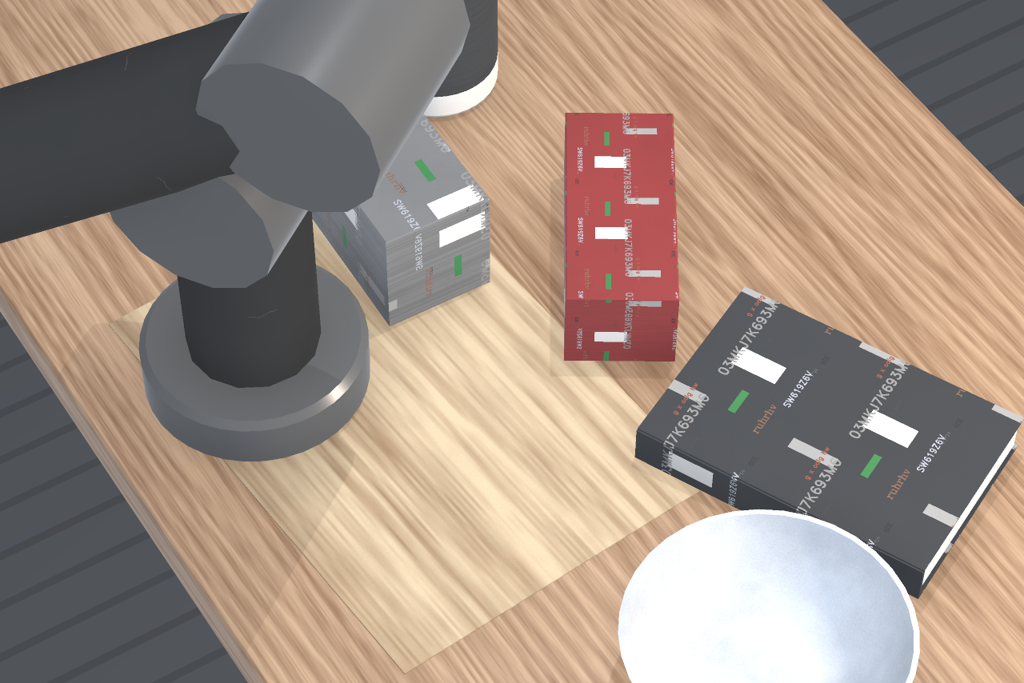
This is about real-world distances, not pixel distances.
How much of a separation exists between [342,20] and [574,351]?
0.330 meters

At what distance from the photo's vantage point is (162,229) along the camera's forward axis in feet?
4.791

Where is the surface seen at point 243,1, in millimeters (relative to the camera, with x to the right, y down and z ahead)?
(-165, -210, 1803)

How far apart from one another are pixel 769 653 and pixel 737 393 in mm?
154

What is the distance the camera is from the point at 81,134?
1395mm

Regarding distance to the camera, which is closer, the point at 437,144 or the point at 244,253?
the point at 244,253

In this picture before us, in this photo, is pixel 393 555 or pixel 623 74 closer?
pixel 393 555

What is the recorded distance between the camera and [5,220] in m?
1.424

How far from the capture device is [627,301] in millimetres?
1583

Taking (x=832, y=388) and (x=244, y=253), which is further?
(x=832, y=388)

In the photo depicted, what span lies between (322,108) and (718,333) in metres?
0.351

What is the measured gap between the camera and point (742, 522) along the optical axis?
150.6cm

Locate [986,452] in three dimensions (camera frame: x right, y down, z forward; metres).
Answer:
(0.252, 0.059, 1.555)

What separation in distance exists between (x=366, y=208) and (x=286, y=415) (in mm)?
127

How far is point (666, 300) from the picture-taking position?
5.192 feet

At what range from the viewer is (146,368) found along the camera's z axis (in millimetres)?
1580

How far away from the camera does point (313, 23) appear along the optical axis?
1.346 m
